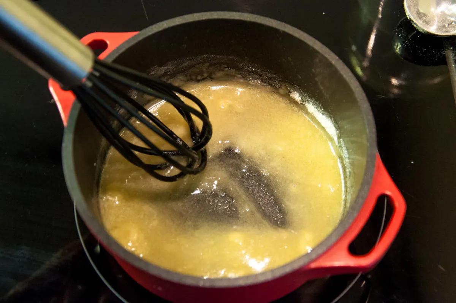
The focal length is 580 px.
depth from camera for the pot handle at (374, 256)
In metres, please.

0.341 m.

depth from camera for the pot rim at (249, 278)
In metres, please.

0.320 m.

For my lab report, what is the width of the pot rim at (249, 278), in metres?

0.182 m.

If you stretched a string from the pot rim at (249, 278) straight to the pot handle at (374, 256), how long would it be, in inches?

3.1 in.

